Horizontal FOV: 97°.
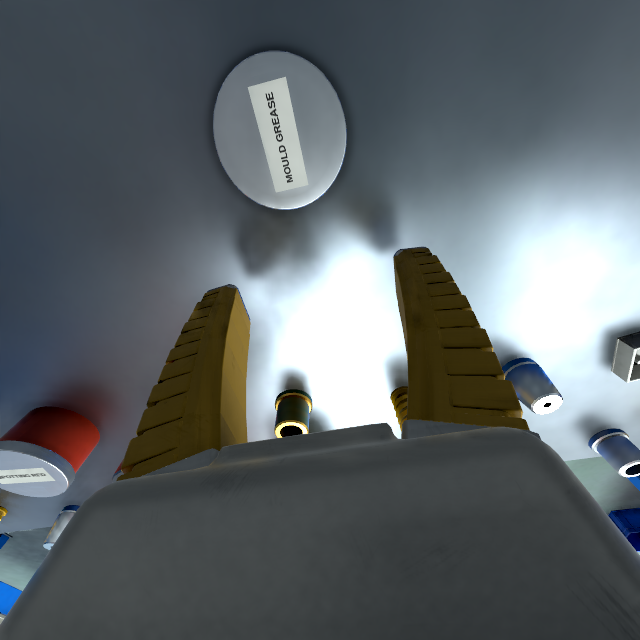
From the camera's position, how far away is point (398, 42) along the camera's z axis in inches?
5.55

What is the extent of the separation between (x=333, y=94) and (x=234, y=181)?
7.0cm

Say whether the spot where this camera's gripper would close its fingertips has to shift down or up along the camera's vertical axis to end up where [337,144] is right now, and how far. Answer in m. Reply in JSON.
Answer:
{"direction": "up", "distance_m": 0.080}

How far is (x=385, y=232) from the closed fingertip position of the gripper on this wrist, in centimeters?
6.6

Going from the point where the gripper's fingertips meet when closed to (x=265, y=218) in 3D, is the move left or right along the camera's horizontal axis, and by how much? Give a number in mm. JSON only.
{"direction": "left", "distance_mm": 34}

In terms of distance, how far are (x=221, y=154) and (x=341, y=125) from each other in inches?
2.68

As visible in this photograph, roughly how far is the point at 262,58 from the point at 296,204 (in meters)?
0.07

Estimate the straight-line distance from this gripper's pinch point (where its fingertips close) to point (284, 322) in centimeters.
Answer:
6.6

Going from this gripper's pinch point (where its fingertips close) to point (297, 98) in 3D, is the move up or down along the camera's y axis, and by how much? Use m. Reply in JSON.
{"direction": "up", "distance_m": 0.097}

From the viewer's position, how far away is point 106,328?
0.23 m

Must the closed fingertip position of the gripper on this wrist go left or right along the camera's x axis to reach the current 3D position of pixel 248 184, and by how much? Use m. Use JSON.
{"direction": "left", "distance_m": 0.041}

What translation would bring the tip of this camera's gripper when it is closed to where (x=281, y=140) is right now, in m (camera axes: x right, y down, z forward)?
(-0.020, -0.081, -0.014)

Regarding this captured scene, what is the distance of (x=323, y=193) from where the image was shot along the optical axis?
16.8 centimetres

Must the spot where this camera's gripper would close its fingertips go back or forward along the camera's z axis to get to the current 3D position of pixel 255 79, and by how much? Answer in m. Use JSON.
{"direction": "back", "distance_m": 0.027}

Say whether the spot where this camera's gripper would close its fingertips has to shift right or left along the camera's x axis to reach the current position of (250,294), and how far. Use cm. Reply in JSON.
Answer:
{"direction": "left", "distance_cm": 5.1}

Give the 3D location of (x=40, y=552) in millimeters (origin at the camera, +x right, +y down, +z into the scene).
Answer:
(-2415, 2009, 2423)

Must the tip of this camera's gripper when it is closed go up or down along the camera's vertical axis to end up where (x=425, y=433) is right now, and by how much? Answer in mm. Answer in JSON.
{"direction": "down", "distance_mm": 41}

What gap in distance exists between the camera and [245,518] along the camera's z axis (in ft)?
0.14

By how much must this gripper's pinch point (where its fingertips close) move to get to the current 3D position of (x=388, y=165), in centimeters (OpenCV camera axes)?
(4.3, -7.6, 0.1)

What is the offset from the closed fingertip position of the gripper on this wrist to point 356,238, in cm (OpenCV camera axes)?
(2.6, -3.8, 2.4)
